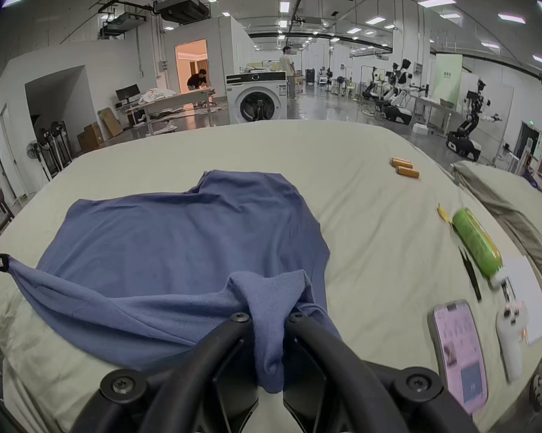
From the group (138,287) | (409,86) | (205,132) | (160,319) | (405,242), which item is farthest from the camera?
(409,86)

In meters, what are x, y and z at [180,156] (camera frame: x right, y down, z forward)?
(-0.316, -0.211, 0.627)

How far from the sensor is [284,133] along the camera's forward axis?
0.734 meters

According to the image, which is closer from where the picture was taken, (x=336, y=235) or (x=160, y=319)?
(x=160, y=319)

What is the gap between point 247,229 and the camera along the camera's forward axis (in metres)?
0.325

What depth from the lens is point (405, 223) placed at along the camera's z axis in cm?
32.5

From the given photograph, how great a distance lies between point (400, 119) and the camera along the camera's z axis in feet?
11.633

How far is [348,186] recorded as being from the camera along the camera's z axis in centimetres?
42.4

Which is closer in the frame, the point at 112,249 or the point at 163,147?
the point at 112,249

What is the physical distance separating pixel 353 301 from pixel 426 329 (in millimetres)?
113

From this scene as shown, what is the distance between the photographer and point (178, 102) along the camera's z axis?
170.0cm

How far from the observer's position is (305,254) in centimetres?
26.7

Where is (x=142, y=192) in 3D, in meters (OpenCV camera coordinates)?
(-0.346, -0.066, 0.457)

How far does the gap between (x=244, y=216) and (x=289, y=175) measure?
18.1 cm

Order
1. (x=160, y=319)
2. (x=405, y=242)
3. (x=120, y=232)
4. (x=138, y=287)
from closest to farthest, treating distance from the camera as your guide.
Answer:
(x=160, y=319) → (x=138, y=287) → (x=405, y=242) → (x=120, y=232)

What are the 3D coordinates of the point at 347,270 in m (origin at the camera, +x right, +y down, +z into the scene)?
(0.108, 0.076, 0.259)

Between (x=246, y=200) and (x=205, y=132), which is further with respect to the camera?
(x=205, y=132)

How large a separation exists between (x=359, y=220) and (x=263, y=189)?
0.640 feet

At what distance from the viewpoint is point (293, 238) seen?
0.945 feet

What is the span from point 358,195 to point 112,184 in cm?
72.8

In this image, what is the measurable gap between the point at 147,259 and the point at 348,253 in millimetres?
327

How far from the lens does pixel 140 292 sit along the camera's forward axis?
0.240m

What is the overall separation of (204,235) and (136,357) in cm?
22.2
